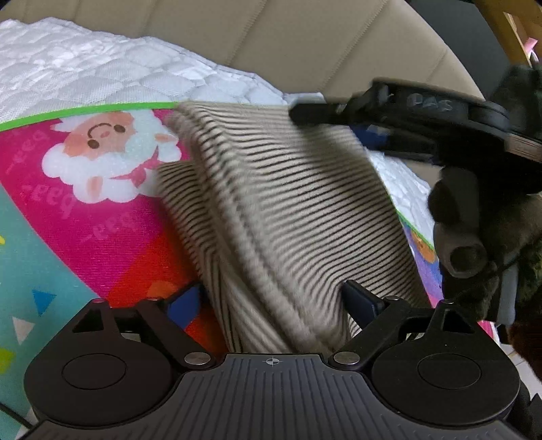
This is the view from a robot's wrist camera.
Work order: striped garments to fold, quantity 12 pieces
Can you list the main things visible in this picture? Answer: There is a bunched-up striped cloth, a brightly coloured printed mat, a white quilted cover, a beige padded surface behind, and black gripper parts.
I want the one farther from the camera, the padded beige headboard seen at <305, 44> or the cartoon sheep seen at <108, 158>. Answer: The padded beige headboard.
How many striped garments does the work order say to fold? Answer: The work order says to fold 12 pieces.
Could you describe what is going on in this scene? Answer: A black gripper is close to a folded piece of grey and dark striped cloth that stands up in the middle of the view. The cloth is over a colourful printed mat, with a white quilted cover and a beige padded surface behind it.
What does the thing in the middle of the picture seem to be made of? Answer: Soft woven or knitted fabric
